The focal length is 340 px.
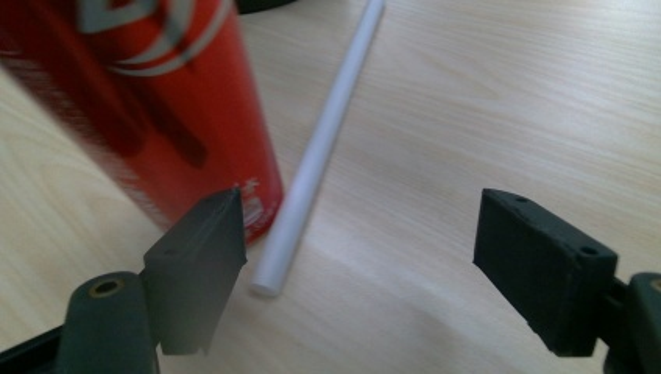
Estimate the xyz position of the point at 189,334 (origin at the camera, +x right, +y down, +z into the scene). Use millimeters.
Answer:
(-28, 30, 68)

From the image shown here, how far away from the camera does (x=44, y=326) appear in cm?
13.3

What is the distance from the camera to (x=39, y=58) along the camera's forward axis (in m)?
0.069

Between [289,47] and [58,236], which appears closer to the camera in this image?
[58,236]

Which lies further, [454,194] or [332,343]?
[454,194]

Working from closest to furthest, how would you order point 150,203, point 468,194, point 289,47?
point 150,203, point 468,194, point 289,47

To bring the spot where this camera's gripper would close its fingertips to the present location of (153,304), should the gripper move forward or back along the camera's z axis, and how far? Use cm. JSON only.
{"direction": "back", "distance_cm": 4.8}

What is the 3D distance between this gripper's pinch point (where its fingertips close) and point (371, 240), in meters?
0.041

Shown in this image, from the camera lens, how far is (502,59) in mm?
214

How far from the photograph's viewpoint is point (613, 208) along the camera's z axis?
152 mm

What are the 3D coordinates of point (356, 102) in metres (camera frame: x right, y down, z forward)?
(0.015, -0.049, 0.199)

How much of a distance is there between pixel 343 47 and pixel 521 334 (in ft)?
0.630

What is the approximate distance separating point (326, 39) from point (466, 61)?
9.4cm

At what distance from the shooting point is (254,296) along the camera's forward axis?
13.6 centimetres

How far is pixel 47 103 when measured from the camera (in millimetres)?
79

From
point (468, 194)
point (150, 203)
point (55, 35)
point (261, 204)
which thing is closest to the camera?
point (55, 35)

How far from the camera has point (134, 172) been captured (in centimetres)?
10.0

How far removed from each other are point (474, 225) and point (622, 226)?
2.50 inches

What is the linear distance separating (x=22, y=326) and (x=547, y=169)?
240 millimetres

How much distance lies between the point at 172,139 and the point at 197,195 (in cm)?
1.8

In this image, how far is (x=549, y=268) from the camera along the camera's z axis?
2.74 inches

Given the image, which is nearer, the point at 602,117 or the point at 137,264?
the point at 137,264

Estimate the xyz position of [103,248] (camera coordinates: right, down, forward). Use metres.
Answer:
(-0.102, 0.028, 0.152)

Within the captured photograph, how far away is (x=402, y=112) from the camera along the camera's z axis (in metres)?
0.191

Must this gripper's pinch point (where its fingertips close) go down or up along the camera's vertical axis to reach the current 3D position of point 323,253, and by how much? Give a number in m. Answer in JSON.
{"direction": "down", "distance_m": 0.022}

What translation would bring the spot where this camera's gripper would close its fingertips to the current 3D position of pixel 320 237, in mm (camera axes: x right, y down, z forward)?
(-13, 16, 37)

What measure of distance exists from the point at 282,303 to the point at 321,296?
1.6 cm
